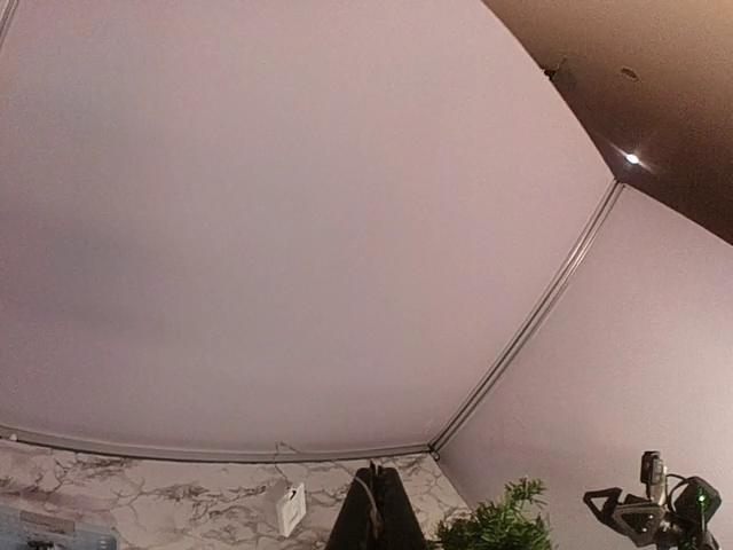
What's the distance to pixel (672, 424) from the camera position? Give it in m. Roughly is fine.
roughly 0.66 metres
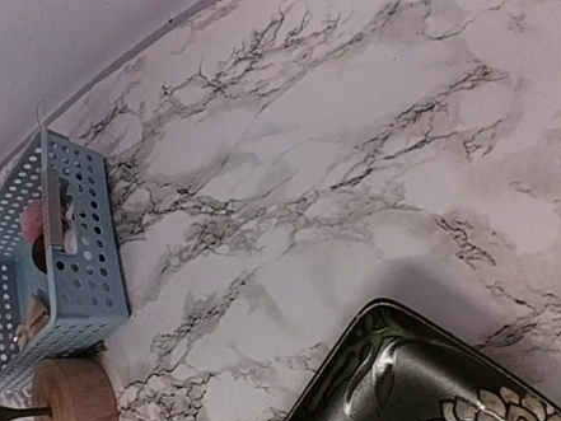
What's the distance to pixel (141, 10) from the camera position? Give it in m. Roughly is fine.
roughly 0.45 metres
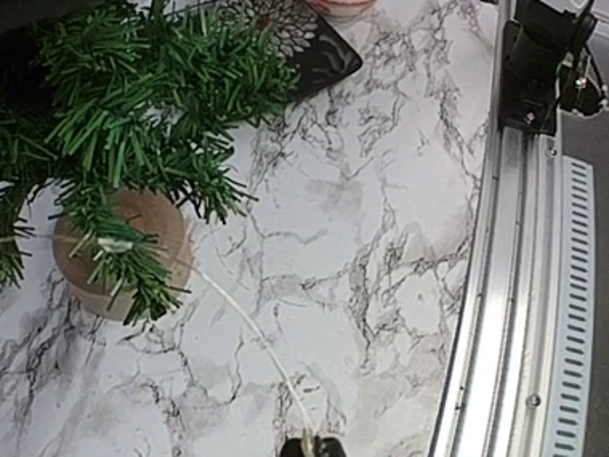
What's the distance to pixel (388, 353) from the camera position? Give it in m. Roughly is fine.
roughly 0.42 metres
